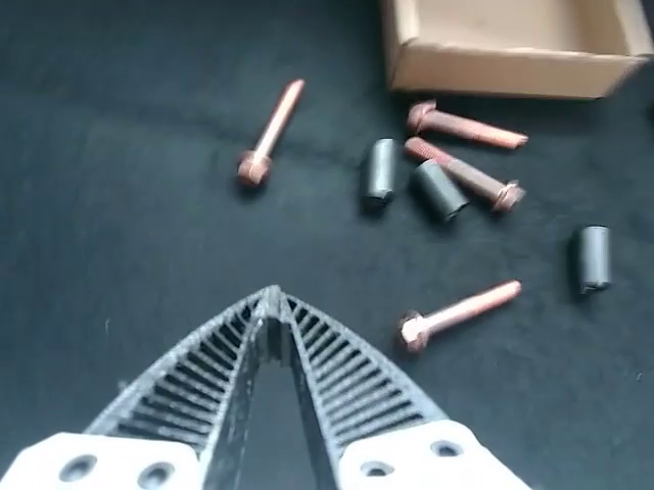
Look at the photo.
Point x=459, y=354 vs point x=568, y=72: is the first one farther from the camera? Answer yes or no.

No

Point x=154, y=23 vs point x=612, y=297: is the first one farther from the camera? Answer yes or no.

Yes

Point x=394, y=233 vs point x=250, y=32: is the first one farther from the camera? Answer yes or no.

No

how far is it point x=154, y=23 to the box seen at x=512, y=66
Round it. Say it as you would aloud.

Twenty-four centimetres

